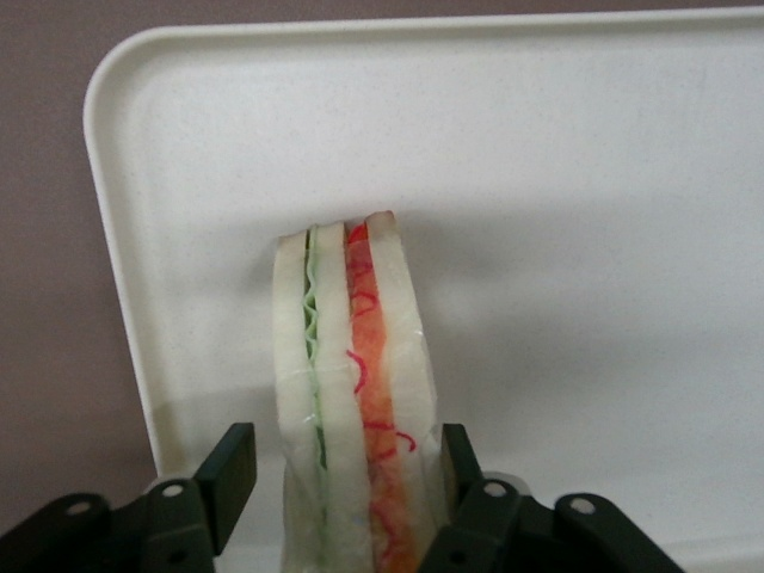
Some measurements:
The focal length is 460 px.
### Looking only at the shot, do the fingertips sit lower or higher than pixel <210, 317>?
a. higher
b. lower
b.

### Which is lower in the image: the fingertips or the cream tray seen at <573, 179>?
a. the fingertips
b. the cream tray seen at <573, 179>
a.

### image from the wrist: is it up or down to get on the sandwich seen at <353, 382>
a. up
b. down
a.

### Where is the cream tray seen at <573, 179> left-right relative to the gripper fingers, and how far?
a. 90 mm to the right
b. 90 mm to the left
a.

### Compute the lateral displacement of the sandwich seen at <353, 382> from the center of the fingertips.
3 mm to the right

